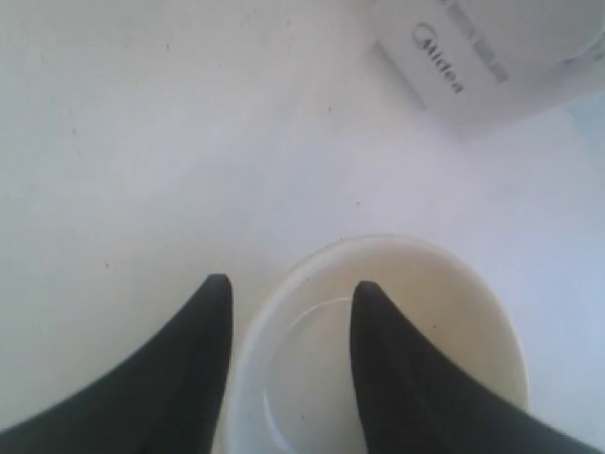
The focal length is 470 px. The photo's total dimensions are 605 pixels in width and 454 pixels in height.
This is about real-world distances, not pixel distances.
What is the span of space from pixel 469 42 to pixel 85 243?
18.7 cm

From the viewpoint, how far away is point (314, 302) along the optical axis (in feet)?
0.75

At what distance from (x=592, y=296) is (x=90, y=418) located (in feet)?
0.95

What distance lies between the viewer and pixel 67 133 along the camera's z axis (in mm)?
211

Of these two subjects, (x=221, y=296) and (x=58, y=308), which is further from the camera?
(x=58, y=308)

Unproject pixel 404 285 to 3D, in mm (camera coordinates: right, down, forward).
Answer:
(47, 27, 222)

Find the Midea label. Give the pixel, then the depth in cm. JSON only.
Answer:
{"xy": [438, 58], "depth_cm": 21.8}

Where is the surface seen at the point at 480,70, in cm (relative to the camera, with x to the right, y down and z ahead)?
(7.8, -6.9, 20.7)

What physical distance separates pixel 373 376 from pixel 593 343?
0.23 metres

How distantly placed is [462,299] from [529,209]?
0.309 ft

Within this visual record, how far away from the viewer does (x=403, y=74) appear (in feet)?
0.87

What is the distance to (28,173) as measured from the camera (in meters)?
0.20

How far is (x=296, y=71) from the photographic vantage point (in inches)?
9.72

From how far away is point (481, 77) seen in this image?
8.24 inches

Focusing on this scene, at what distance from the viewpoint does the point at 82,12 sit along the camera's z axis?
0.719 ft

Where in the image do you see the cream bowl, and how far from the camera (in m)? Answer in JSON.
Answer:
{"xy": [428, 315], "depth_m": 0.229}

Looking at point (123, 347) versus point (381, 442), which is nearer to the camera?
point (381, 442)

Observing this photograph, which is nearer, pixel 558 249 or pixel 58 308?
pixel 58 308

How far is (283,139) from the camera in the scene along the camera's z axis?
0.24 meters
